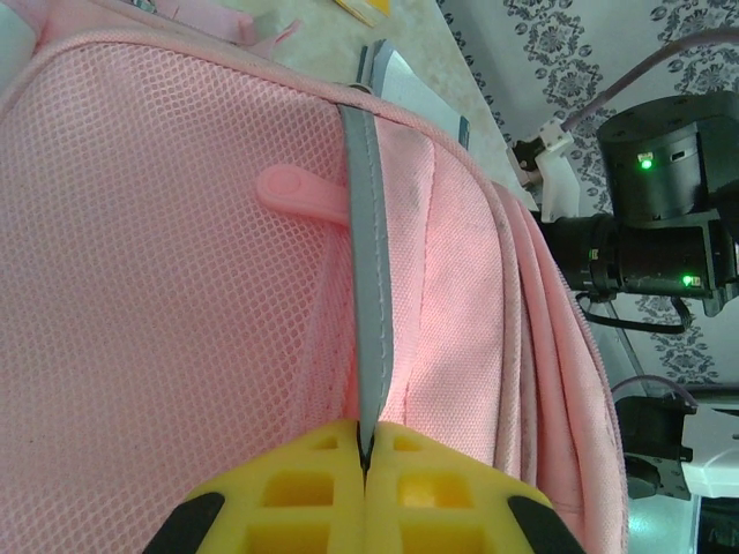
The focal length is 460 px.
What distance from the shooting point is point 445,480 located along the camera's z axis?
0.234 ft

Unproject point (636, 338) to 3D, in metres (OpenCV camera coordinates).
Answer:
(0.452, 0.095, 0.740)

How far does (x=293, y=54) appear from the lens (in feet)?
1.198

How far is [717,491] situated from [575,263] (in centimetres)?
24.6

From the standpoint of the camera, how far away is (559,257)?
12.94 inches

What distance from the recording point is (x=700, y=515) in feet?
2.871

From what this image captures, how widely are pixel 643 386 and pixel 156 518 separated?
855mm

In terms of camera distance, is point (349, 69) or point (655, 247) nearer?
point (655, 247)

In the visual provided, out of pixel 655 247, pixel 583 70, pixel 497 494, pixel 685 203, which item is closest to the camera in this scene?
pixel 497 494

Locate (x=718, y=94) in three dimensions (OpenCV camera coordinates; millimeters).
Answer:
(194, -102, 245)

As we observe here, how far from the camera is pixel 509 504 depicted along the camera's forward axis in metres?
0.061

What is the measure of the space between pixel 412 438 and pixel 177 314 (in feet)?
0.265

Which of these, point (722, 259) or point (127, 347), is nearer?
point (127, 347)

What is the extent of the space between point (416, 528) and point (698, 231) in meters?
0.287

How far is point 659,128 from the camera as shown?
0.246 meters

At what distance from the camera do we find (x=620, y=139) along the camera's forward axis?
0.256 meters

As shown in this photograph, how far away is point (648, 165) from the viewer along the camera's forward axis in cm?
25.0
